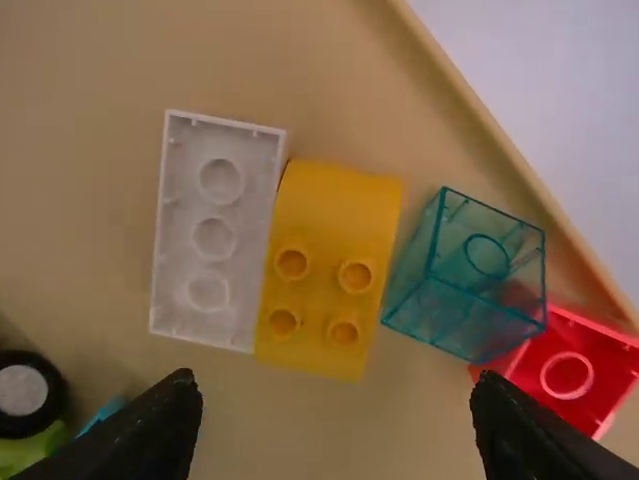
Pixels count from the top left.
The depth at the upturned white block at pixel (215,231) is 11.2 centimetres.
Of pixel (156,414) and the yellow block at pixel (326,272), the more distant from the viewpoint is the yellow block at pixel (326,272).
From the camera's viewpoint, the farther of the black wheel at pixel (22,395) and the red block at pixel (574,371) is the black wheel.
Of the pair pixel (393,228) and pixel (509,425), the one farther out is pixel (393,228).
The red block at pixel (574,371) lies at a distance from the black wheel at pixel (22,395) of about 16.3 centimetres.
Measured from the camera, pixel (484,119) is 10.2 centimetres away.
Pixel (58,25) sits 11.5 centimetres from the camera.
